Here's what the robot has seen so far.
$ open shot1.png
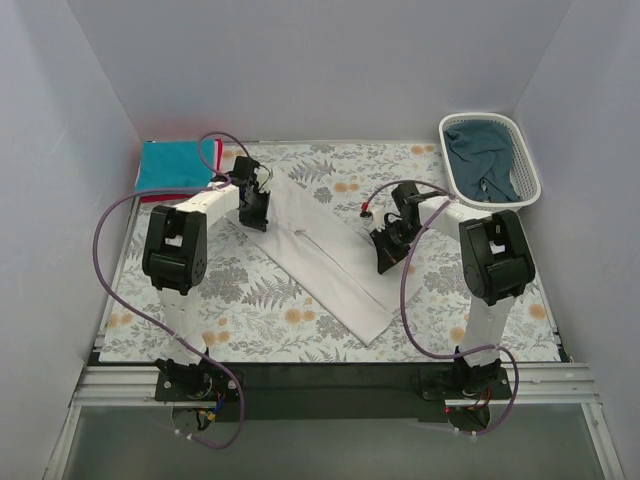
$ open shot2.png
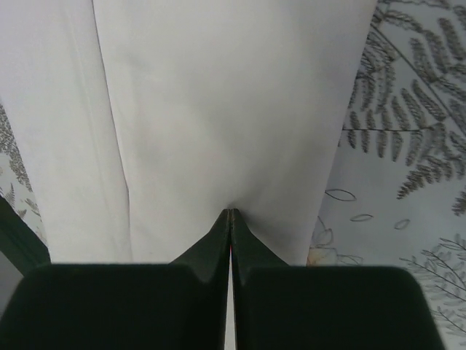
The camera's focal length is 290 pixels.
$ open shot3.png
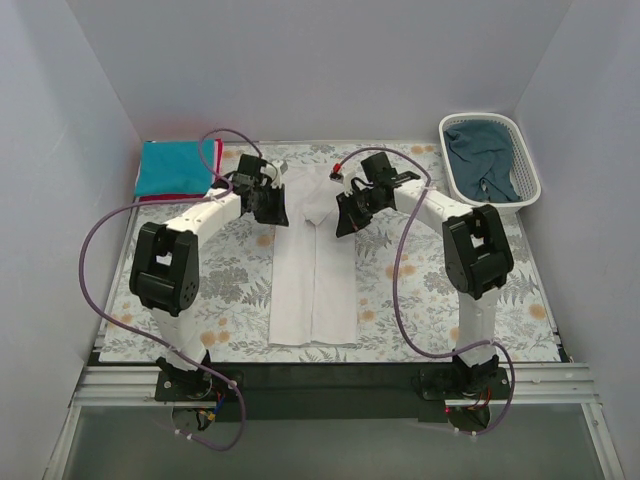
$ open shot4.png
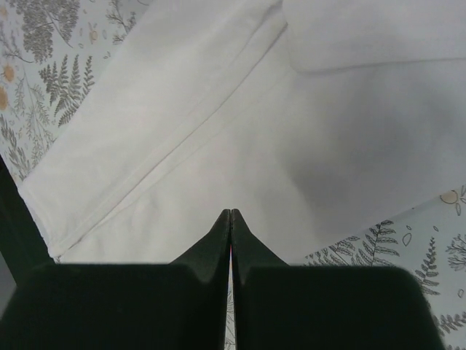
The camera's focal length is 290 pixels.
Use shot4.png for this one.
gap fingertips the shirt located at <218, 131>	8.9 cm
